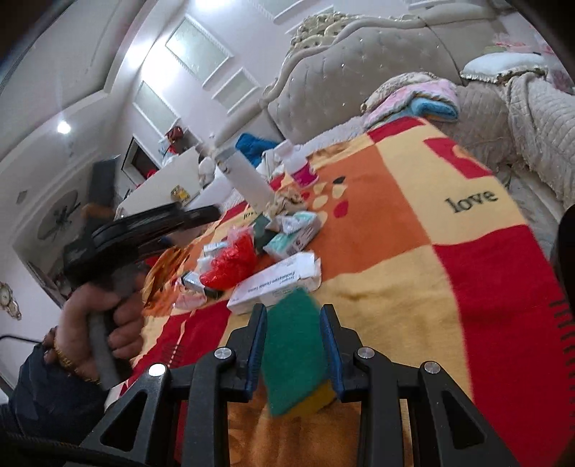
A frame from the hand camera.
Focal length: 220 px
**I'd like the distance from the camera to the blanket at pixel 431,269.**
13.9 cm

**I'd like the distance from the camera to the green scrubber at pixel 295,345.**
14.1 cm

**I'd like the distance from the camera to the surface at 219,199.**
195.0 cm

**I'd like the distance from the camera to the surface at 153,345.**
38.8 cm

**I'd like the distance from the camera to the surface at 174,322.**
39.7 cm

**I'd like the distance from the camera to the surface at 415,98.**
63.0 cm

